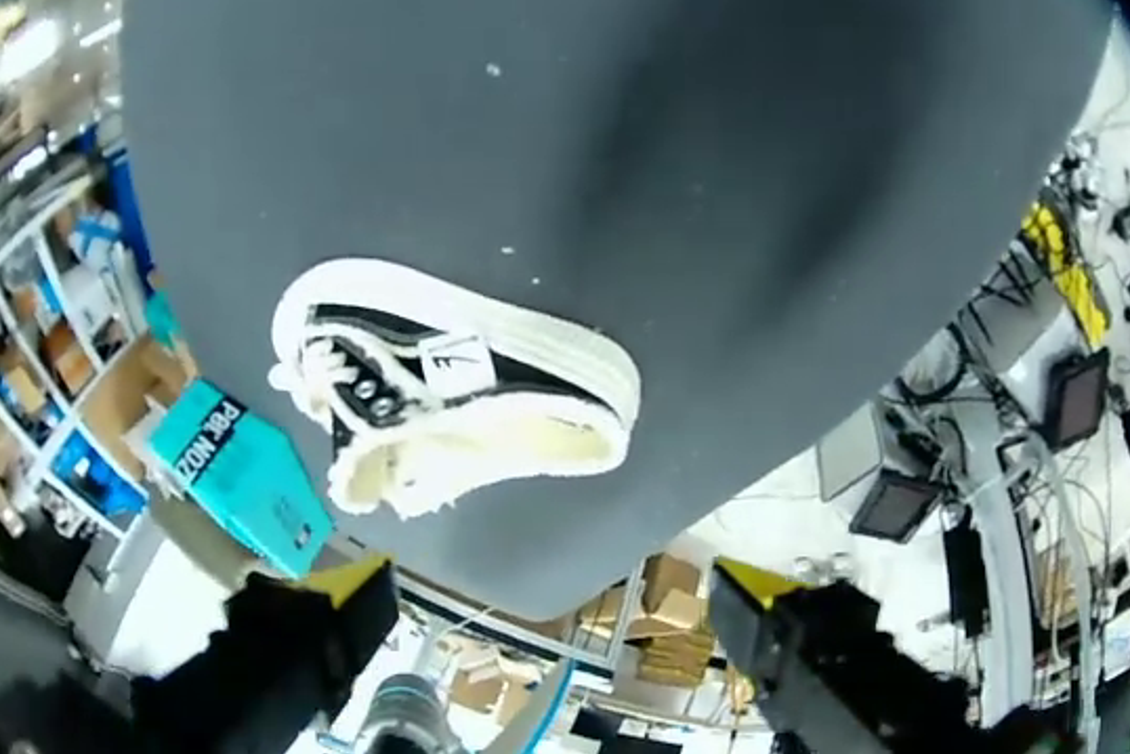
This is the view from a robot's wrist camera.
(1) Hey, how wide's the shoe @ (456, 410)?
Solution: Approximately 13.1 centimeters
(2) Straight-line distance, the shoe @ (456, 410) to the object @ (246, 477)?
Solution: Approximately 47.0 centimeters
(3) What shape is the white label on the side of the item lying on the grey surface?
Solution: Roughly square
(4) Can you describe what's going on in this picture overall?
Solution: A black and white sneaker lies on its side on a dark grey surface, with the two jaws of a gripper at the bottom of the view. Around the surface is a cluttered workspace with shelves, cardboard boxes, cables and a bright turquoise box.
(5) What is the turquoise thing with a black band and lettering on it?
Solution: A box
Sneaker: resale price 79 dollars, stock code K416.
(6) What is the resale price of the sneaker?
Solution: 79 dollars
